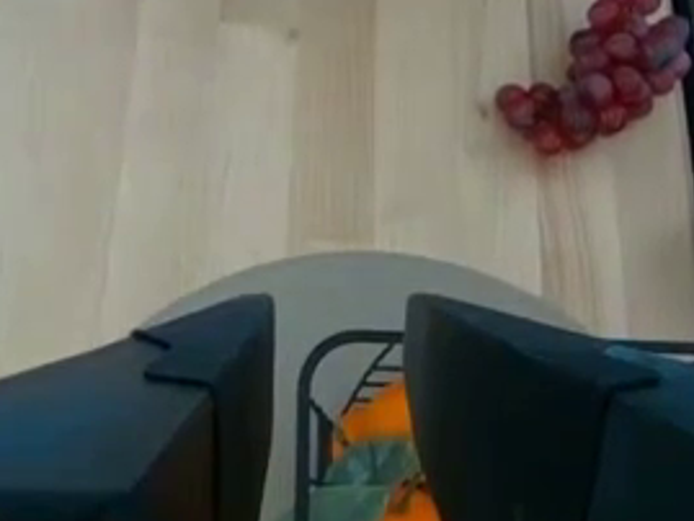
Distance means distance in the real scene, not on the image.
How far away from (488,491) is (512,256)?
1.330 ft

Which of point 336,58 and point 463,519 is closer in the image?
point 463,519

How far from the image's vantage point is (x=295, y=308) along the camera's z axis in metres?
0.454

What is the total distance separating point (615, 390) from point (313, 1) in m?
0.476

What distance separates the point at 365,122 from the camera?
49.3 cm

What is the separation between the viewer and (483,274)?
1.571 ft

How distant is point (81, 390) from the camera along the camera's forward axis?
60 mm

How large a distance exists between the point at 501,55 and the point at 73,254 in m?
0.285

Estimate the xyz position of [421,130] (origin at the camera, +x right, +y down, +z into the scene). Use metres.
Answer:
(0.043, -0.078, 0.498)

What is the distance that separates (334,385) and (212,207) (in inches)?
4.61

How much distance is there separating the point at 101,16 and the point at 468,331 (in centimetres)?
44.8

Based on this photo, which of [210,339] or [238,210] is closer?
[210,339]

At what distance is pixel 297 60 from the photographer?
1.627 ft

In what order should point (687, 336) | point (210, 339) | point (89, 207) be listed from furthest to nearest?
1. point (687, 336)
2. point (89, 207)
3. point (210, 339)

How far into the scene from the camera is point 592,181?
1.666 ft

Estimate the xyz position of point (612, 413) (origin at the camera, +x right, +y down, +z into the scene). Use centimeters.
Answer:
(2.0, 1.1, 6.6)

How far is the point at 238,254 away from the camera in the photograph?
45.7 centimetres

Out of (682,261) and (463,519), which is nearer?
(463,519)

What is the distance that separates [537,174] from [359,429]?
0.213 m

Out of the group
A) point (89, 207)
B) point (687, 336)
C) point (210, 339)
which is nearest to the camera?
point (210, 339)

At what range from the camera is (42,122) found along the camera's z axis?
457 mm

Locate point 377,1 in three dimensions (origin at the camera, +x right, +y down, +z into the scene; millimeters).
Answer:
(19, -163, 517)

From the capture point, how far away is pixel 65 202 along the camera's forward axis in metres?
0.447
